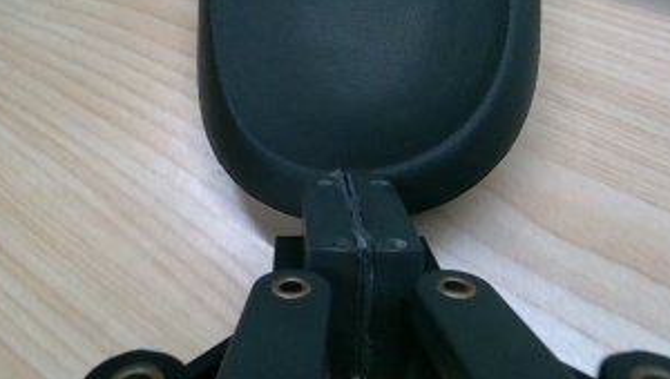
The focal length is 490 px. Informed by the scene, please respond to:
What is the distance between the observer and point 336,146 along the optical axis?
0.354ft

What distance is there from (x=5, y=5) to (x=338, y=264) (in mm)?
190

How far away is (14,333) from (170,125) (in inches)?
2.83

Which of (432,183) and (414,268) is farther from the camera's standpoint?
(432,183)

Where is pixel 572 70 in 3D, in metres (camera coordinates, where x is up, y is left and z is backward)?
(0.035, -0.069, -0.146)

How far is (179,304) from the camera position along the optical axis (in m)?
0.123

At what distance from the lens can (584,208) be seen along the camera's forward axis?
0.126m

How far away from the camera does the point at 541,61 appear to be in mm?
149

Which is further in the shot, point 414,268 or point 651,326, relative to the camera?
point 651,326

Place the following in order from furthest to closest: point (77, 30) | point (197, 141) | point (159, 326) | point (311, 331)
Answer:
1. point (77, 30)
2. point (197, 141)
3. point (159, 326)
4. point (311, 331)

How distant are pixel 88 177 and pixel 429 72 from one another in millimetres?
104

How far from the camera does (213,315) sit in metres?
0.121

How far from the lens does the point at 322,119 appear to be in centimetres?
11.2

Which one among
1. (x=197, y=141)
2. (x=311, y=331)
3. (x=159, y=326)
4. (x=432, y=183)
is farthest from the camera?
(x=197, y=141)

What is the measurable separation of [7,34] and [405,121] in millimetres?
161

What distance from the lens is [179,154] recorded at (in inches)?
5.66

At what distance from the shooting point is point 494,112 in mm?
98

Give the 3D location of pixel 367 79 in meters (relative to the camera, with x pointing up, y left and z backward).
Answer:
(0.026, -0.008, -0.117)

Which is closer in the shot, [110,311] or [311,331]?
[311,331]

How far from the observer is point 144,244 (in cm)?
13.1

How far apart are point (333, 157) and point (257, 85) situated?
0.029 meters

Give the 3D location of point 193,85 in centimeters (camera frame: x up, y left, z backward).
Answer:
(3.4, 4.7, -15.6)

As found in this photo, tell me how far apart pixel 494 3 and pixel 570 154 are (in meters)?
0.046
